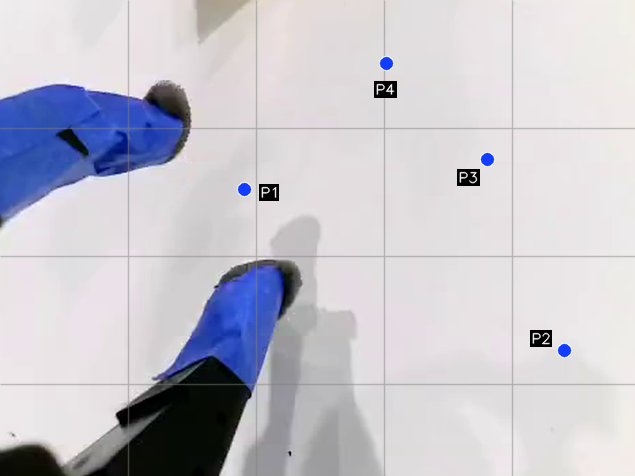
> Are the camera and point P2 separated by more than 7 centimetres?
yep
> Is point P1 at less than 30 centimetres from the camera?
yep
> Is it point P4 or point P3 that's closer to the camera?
point P3
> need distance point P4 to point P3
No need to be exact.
5 centimetres
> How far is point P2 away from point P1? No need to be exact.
12 centimetres
